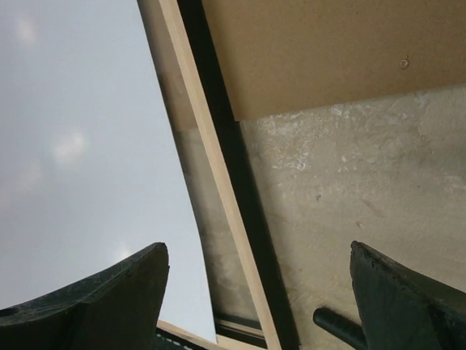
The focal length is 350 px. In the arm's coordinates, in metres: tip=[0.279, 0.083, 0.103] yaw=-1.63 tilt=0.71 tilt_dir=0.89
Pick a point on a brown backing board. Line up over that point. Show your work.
Brown backing board: at (314, 45)
Going straight down, the gripper lands at: (341, 182)
Gap right in the image ≈ -0.022 m
Gap up in the image ≈ 0.078 m
Image right, in the arm's axes = (cos(yaw), sin(yaw)) = (cos(-1.63), sin(-1.63)) = (-0.059, -0.998)
Image up, in the arm's axes = (-sin(yaw), cos(yaw)) = (0.998, -0.059)
Move = gap right × image right + gap up × image up = -0.022 × (-0.059, -0.998) + 0.078 × (0.998, -0.059) = (0.079, 0.017) m
Target = tip + move = (0.279, 0.083) + (0.079, 0.017) = (0.358, 0.100) m
Distance to move = √(0.079² + 0.017²) = 0.081 m
Lined up before the move (within 0.02 m)? 0.081 ≥ 0.02, so no
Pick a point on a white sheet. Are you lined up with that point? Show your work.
White sheet: at (47, 161)
Going straight down, the gripper lands at: (341, 182)
Gap right in the image ≈ -0.266 m
Gap up in the image ≈ -0.027 m (measured parallel to the ground, though from here the point appears above the landing spot)
Image right, in the arm's axes = (cos(yaw), sin(yaw)) = (cos(-1.63), sin(-1.63)) = (-0.059, -0.998)
Image up, in the arm's axes = (-sin(yaw), cos(yaw)) = (0.998, -0.059)
Move = gap right × image right + gap up × image up = -0.266 × (-0.059, -0.998) + (-0.027) × (0.998, -0.059) = (-0.011, 0.267) m
Target = tip + move = (0.279, 0.083) + (-0.011, 0.267) = (0.268, 0.350) m
Distance to move = √((-0.011)² + 0.267²) = 0.267 m
Lined up (within 0.02 m)? 0.267 ≥ 0.02, so no
